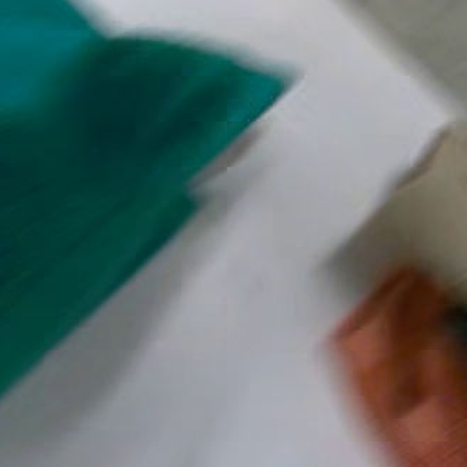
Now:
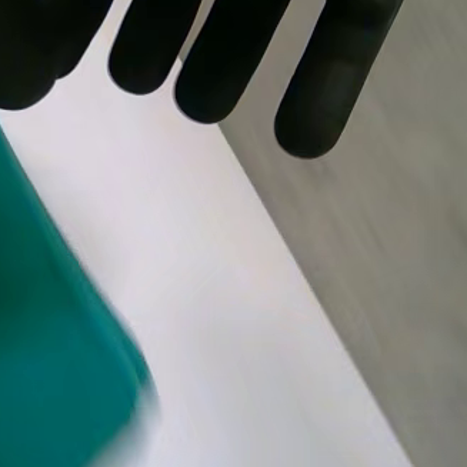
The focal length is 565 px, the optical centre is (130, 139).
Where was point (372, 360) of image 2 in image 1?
[429, 64]
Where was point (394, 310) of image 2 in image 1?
[442, 1]
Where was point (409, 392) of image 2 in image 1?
out of view
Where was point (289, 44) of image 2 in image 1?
out of view
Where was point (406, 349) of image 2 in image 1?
[464, 39]
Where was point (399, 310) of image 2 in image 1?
[447, 0]
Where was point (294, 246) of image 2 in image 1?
out of view
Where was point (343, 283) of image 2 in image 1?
out of view
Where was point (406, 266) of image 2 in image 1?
out of view
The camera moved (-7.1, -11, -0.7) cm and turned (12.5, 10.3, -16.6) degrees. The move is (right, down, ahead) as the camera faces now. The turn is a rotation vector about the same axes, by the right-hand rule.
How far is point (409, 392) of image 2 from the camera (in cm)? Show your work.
Same point in image 1: out of view, so can't triangulate
Estimated depth ≈ 56.2 cm
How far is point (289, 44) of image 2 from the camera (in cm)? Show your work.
Same point in image 1: out of view, so can't triangulate
Estimated depth ≈ 61.0 cm
